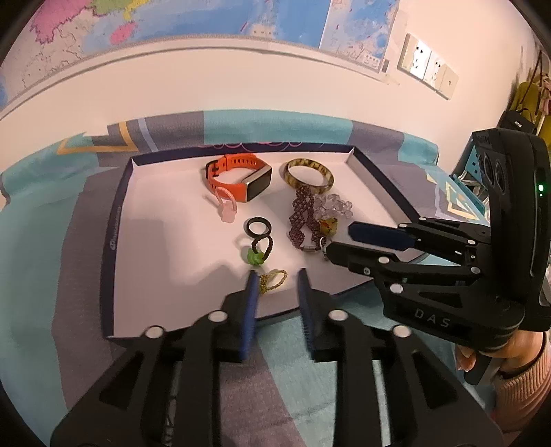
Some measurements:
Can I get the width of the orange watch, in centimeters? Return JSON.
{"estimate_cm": 6.5}
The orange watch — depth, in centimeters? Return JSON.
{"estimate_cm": 20.0}
